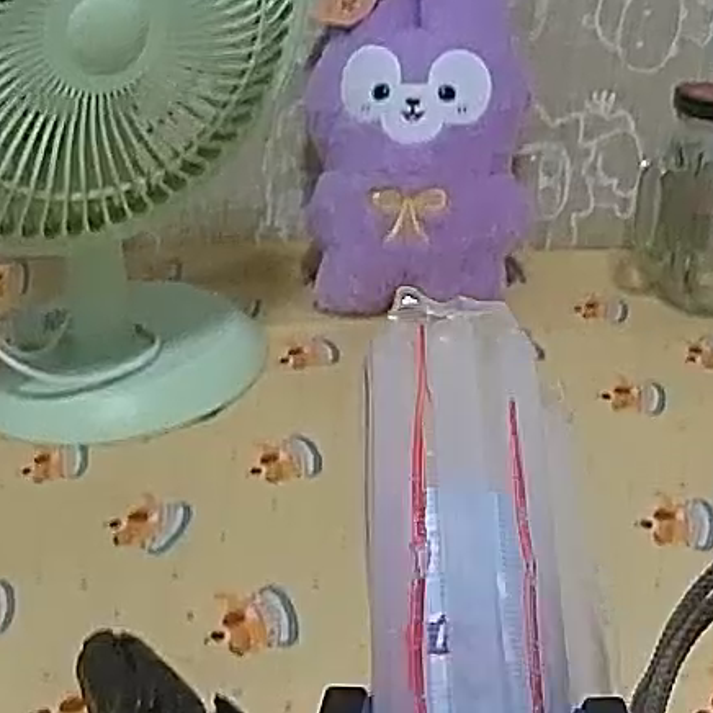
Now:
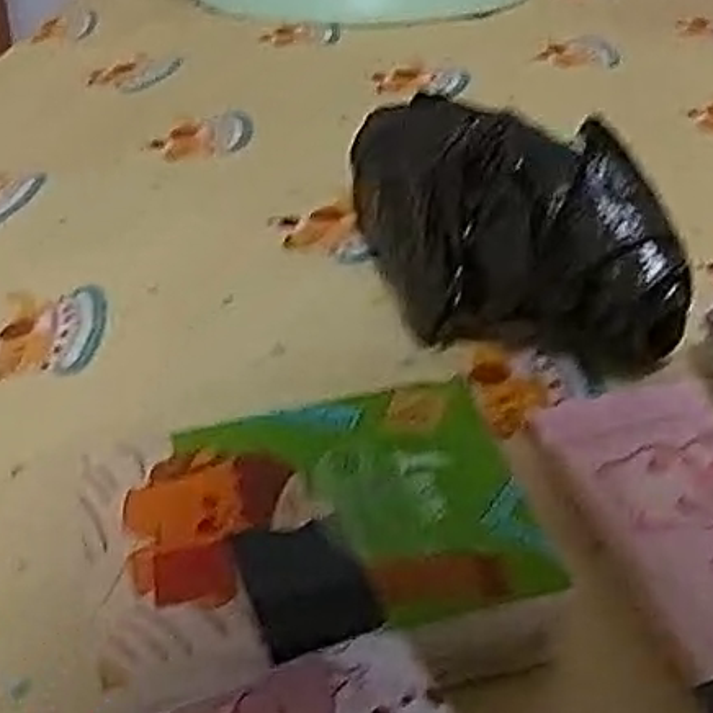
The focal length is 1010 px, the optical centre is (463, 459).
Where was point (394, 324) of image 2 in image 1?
out of view
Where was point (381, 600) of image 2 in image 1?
out of view
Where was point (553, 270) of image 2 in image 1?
out of view
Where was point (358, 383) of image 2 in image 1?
out of view
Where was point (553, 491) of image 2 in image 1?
out of view
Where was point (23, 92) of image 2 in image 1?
out of view
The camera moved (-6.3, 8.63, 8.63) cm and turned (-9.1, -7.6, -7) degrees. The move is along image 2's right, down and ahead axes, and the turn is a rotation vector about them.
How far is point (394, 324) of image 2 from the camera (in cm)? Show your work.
Same point in image 1: out of view, so can't triangulate
Estimated depth ~ 23.7 cm
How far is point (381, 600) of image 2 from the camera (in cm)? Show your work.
Same point in image 1: out of view, so can't triangulate
Estimated depth ~ 14.3 cm
